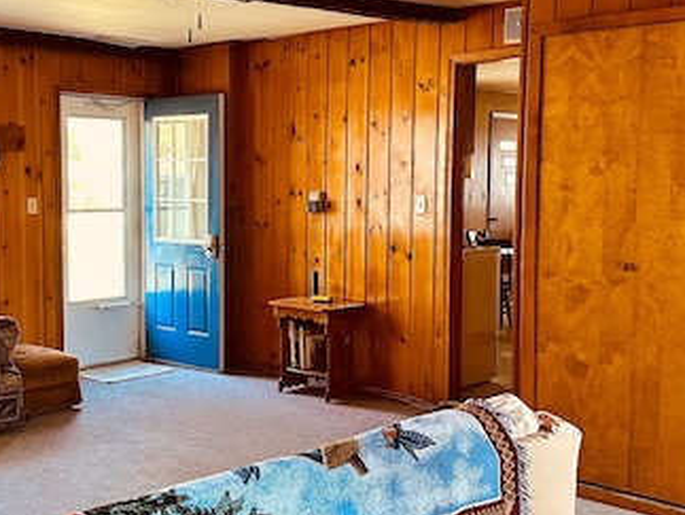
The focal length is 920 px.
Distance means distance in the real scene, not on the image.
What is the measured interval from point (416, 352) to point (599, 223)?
1939 millimetres

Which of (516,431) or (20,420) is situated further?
(20,420)

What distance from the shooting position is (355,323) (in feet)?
20.6

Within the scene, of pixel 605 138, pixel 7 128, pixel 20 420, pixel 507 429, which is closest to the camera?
pixel 507 429

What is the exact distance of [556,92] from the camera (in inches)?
176

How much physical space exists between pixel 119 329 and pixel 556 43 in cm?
422

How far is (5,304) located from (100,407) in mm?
1249

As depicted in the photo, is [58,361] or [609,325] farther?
[58,361]

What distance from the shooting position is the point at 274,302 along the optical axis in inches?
251

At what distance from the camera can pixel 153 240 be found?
23.8 ft

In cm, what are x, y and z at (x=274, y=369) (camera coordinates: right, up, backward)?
(-51, -84, -688)

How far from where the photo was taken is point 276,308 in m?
6.26

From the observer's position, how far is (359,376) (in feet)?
20.8

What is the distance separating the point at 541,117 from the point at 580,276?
0.78 metres

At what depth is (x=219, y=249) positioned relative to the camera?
6850 mm

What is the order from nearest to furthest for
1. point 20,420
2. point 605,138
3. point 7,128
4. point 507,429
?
point 507,429
point 605,138
point 20,420
point 7,128

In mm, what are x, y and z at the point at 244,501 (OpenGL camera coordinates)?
(-180, -446, -1683)

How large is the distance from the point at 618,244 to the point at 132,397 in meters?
3.31

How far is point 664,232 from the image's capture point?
13.7ft

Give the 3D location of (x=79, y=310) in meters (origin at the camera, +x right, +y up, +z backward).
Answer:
(-2.02, -0.41, -6.90)

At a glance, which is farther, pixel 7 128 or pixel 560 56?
pixel 7 128

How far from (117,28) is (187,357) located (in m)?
2.55

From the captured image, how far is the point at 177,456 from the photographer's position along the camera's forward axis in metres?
4.76
